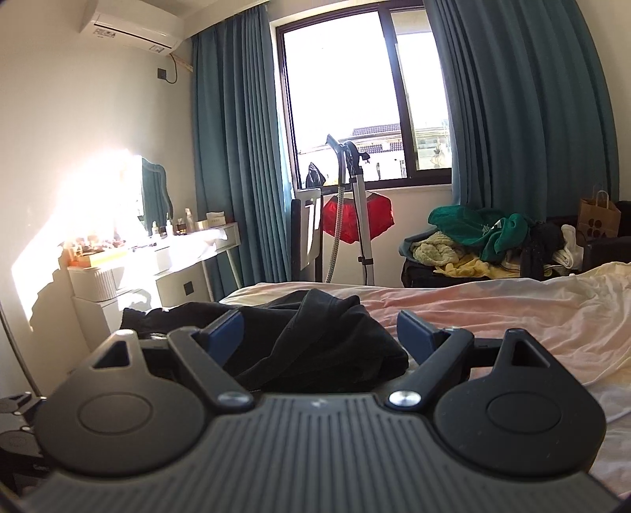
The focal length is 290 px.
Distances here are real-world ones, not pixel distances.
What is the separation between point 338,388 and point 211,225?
1773 millimetres

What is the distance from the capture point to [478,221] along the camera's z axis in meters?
1.500

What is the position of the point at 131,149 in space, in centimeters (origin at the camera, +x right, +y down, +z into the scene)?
(-124.5, -62.9, 156.7)

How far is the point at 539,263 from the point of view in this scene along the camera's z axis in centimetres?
108.8

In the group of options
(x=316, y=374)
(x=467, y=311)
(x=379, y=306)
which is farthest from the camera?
(x=379, y=306)

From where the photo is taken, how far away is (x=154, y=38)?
1461mm

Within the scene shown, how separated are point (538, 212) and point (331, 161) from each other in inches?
58.80

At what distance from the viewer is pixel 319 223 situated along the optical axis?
4.872ft

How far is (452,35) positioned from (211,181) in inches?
79.44

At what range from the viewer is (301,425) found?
4.9cm

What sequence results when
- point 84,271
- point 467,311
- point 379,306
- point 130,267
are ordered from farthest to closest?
1. point 130,267
2. point 84,271
3. point 379,306
4. point 467,311

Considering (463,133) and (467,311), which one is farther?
(463,133)

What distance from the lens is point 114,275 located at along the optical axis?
3.549ft

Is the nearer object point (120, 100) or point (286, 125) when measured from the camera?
point (120, 100)

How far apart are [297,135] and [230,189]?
66.0 centimetres

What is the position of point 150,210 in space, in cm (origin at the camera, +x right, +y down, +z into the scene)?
(-113.6, -22.8, 170.6)

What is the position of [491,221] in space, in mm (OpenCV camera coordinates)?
(969, -134, 1484)

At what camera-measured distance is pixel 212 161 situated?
2.097m

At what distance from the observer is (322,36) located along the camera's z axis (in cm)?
189.2

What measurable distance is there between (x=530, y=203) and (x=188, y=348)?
6.370 ft

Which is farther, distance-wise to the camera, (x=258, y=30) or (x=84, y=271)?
(x=258, y=30)

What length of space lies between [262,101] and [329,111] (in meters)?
0.500

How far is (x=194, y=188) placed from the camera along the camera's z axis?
2.172 m
